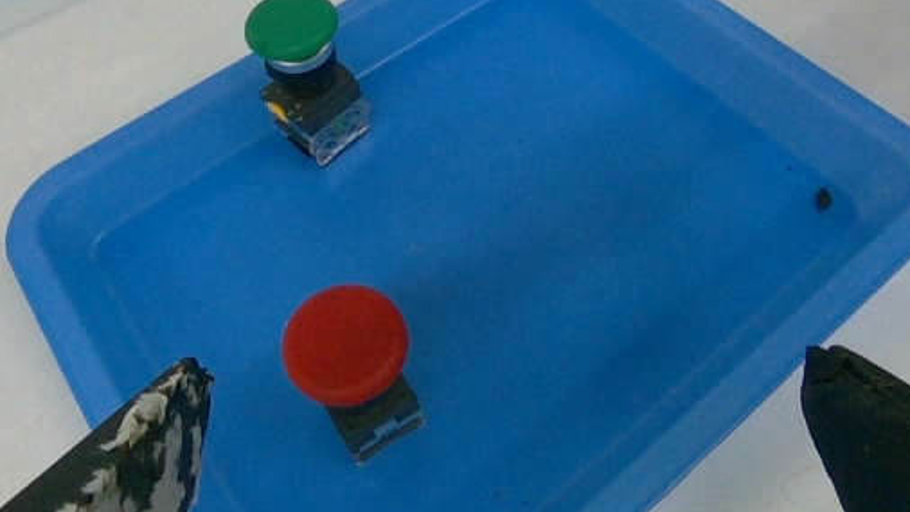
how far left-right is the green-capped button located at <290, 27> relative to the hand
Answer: left 7.0 cm
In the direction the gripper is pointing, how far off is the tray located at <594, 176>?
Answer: around 21.9 cm
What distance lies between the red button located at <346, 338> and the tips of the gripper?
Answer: around 12.4 cm
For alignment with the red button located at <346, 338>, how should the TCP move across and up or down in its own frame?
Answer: left 3.9 cm, then down 7.1 cm
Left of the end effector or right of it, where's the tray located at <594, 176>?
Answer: right
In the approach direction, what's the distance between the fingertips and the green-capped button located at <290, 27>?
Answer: around 21.0 cm
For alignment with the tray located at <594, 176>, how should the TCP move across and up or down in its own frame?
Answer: right 6.0 cm, then down 8.3 cm
